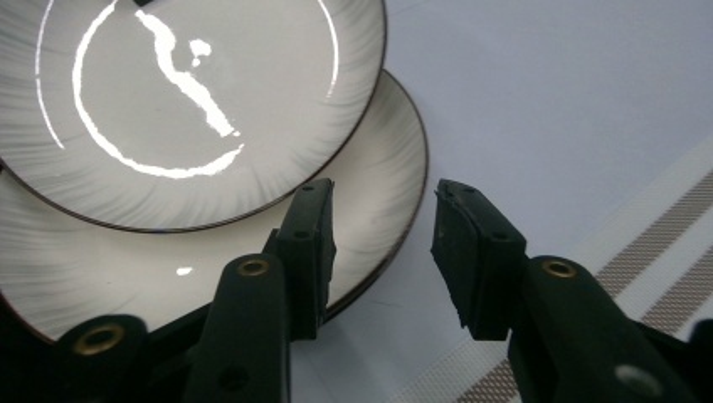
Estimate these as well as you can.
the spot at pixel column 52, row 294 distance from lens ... 13.3cm
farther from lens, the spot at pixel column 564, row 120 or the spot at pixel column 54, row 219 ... The spot at pixel column 564, row 120
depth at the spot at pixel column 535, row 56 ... 26.0cm
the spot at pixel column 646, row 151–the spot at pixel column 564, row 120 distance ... 4.6cm
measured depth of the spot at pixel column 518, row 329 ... 6.9cm
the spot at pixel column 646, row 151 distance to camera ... 20.5cm
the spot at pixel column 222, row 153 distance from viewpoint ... 18.0cm
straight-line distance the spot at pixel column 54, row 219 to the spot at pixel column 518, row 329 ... 18.5cm
